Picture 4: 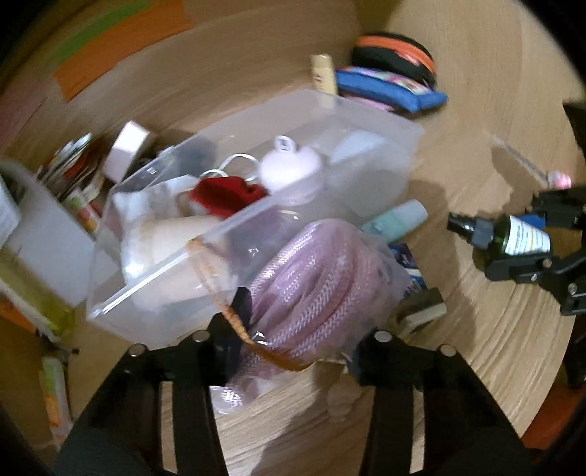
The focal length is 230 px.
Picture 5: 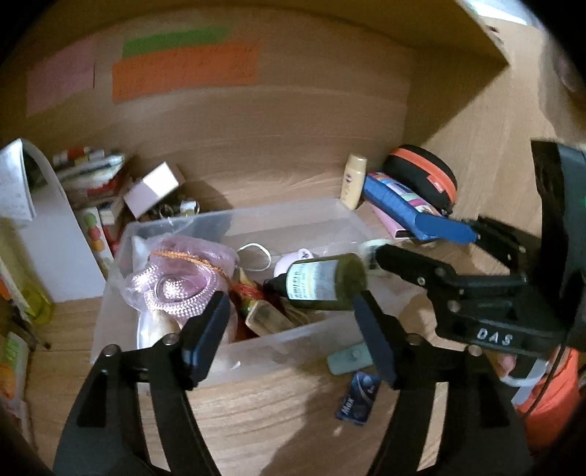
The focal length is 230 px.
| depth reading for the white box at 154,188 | 223 mm |
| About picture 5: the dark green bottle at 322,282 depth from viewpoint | 148 mm |
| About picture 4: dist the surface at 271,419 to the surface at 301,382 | 32 mm |
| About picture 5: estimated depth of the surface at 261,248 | 258 mm |
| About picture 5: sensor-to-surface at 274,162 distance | 347 mm |
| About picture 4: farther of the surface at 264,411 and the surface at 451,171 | the surface at 451,171 |
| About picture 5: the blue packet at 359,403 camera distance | 141 mm |
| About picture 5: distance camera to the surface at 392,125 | 381 mm |
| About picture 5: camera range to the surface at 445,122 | 297 mm |
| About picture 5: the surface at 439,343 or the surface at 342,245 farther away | the surface at 342,245 |
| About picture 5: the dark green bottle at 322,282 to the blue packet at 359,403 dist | 112 mm |
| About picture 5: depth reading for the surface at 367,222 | 376 mm |
